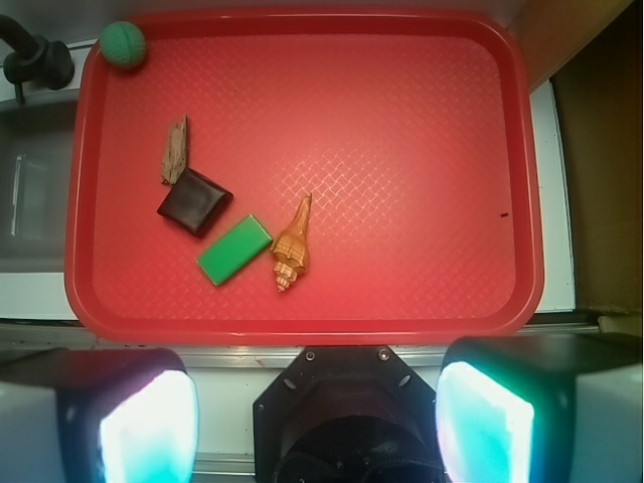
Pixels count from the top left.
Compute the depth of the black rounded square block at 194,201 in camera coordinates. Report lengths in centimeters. 27.8 cm.
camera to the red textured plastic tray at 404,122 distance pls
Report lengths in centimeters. 30.2 cm.
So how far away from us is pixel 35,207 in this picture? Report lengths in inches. 12.1 in.
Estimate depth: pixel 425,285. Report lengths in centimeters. 28.8 cm.
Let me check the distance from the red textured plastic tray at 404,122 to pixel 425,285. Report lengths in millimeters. 149 mm.
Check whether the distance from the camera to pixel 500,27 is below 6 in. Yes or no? No.
